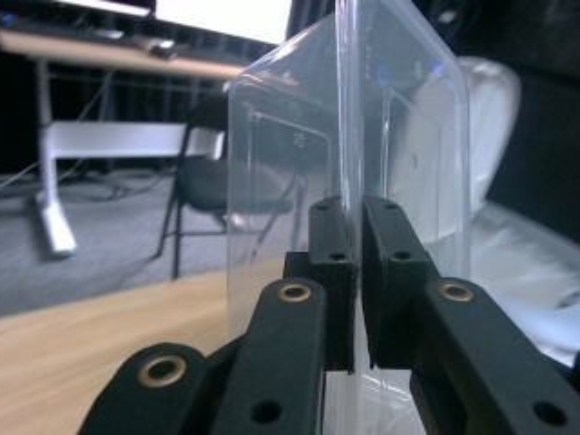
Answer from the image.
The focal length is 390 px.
Say the depth of point (183,241). Measure in feet.

About 5.8 ft.

Tell me the distance between point (77,115) and point (53,278). Measure in feet.

That's roughly 2.7 ft.

Depth difference? point (165,78) vs. point (178,243). Measure in feet.

Looks like 2.0 ft.

Looking at this photo, what's the depth of point (533,40), in feet?

4.0 ft from the camera.

Point (53,278) further away than point (254,396)?

yes

